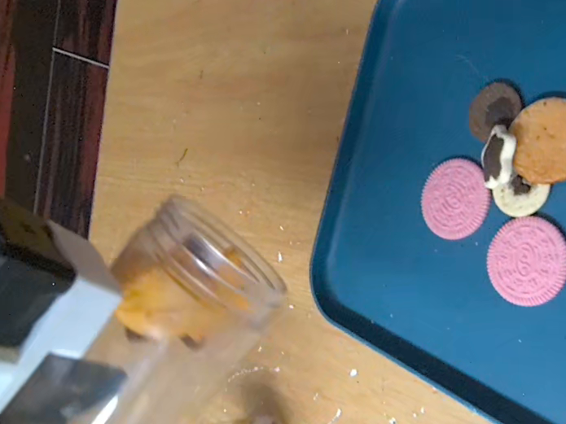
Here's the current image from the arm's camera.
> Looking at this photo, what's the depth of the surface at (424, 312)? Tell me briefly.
Depth: 0.315 meters.
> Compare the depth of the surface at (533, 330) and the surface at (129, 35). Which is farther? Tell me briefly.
the surface at (129, 35)
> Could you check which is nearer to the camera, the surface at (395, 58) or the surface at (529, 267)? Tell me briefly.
That's the surface at (529, 267).
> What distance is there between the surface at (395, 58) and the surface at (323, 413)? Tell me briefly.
Roughly 0.227 meters in a straight line.
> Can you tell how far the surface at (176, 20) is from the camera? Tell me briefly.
Approximately 0.580 meters.
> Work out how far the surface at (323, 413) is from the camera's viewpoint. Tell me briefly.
0.371 meters, roughly.
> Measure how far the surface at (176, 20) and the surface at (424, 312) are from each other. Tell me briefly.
It's about 0.403 meters.
